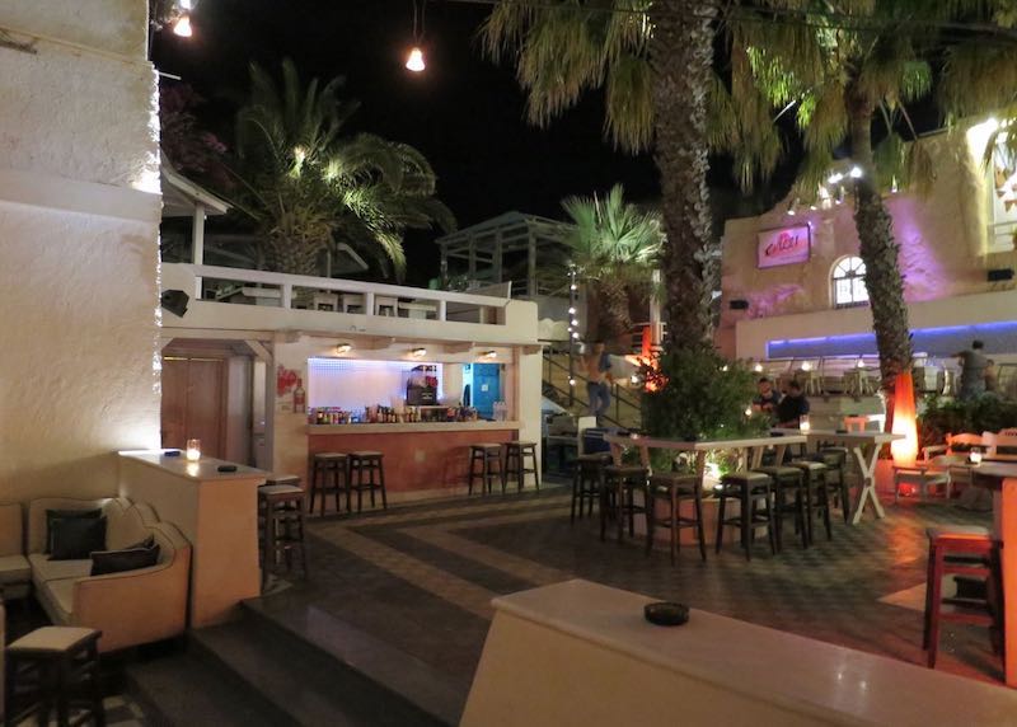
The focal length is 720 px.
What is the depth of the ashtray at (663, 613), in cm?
252.7
